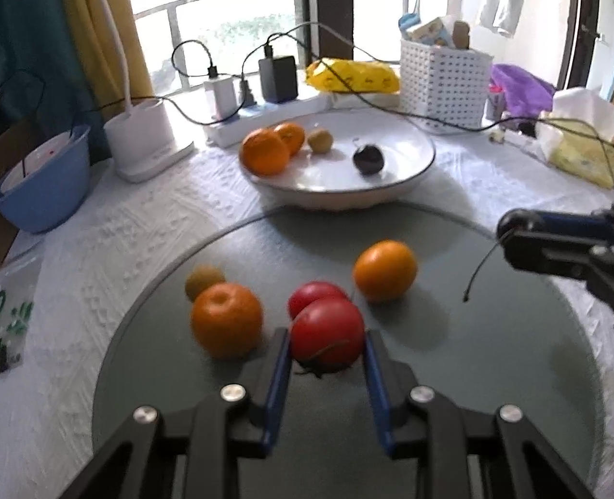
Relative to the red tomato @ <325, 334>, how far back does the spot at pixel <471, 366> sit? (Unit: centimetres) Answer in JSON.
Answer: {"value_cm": 3}
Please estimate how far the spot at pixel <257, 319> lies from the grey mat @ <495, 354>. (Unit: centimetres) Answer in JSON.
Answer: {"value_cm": 13}
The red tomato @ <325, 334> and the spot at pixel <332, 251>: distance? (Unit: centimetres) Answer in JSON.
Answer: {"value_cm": 10}
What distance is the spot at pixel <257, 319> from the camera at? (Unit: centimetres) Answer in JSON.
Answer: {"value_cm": 14}
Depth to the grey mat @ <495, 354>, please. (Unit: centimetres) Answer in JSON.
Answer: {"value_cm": 13}
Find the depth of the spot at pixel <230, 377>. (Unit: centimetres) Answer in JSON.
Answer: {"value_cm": 14}
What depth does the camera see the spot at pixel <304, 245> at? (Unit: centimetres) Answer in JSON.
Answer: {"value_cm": 21}
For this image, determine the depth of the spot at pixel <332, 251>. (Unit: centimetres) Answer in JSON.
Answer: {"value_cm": 20}
